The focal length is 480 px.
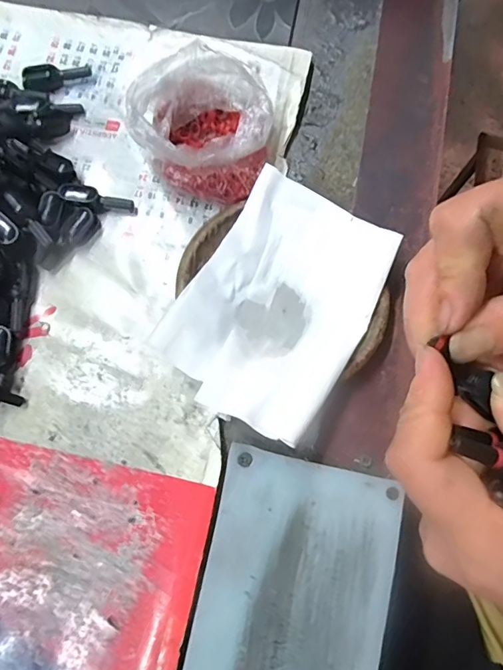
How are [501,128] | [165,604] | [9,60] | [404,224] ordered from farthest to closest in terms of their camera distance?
[501,128] → [9,60] → [404,224] → [165,604]

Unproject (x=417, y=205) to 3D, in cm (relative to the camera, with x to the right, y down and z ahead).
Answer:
(9.9, -7.8, 28.7)

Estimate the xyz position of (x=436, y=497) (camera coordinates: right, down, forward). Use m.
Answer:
(0.060, 0.053, 0.156)

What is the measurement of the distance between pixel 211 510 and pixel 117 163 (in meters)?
0.216

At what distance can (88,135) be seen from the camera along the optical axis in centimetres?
30.7

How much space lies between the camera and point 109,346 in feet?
0.917

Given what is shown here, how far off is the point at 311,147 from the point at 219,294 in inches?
4.50

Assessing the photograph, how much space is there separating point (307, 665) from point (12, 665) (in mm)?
152

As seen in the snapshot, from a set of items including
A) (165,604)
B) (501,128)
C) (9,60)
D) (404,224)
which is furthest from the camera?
(501,128)

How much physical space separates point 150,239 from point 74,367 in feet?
0.290

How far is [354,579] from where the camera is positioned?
0.805 feet

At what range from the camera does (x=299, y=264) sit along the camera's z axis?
10.80 inches

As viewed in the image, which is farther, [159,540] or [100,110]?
[100,110]

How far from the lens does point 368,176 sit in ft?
0.968

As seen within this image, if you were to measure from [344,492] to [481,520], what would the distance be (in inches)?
4.23

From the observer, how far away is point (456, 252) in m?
0.170

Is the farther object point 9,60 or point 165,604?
point 9,60

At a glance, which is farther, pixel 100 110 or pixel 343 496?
pixel 100 110

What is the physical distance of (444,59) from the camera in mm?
307

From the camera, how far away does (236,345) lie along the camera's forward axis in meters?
0.263

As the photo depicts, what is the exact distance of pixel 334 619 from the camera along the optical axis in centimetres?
24.1

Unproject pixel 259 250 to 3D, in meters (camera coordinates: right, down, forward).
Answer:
(0.004, -0.049, 0.277)

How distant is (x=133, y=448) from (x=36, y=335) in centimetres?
8.9
